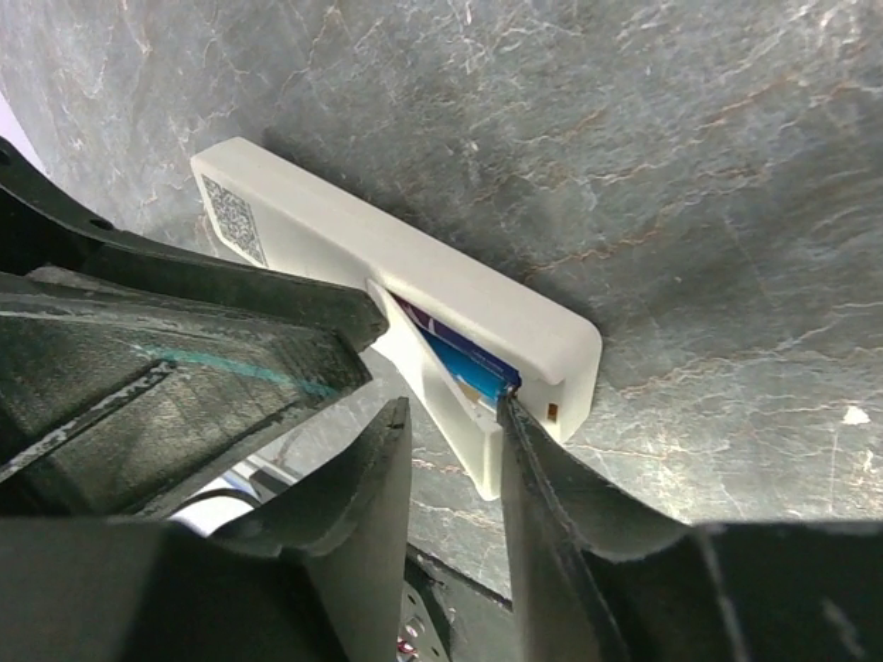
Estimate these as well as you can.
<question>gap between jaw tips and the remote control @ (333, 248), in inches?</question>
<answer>2.2</answer>
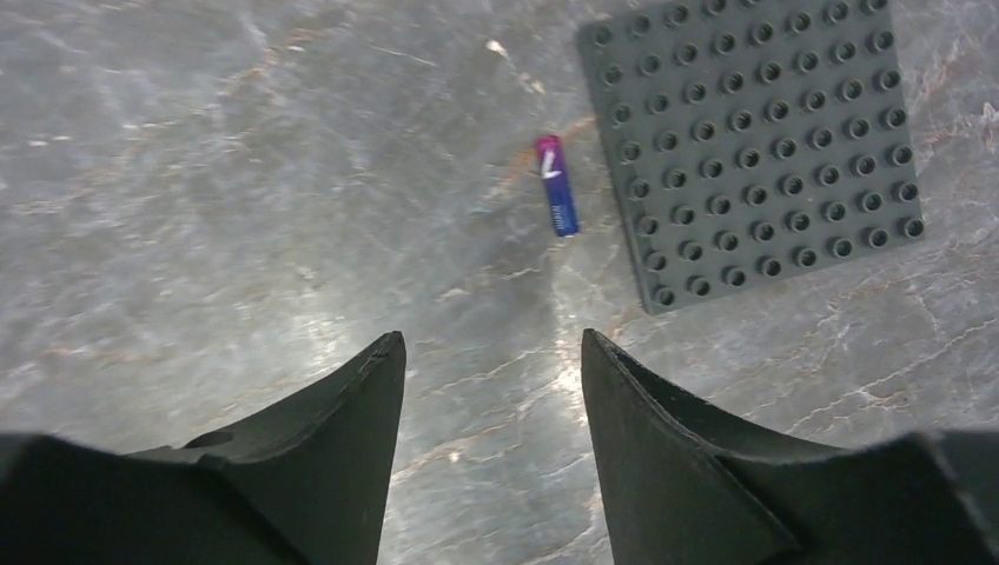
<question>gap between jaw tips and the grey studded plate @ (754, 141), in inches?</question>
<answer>6.0</answer>
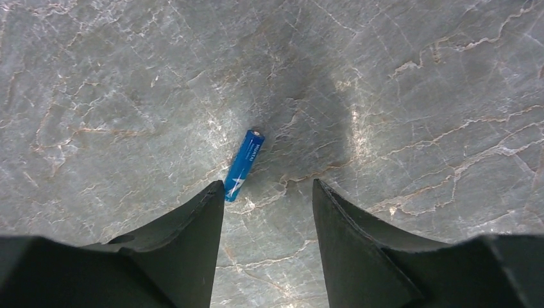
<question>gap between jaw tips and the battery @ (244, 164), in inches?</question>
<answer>0.7</answer>
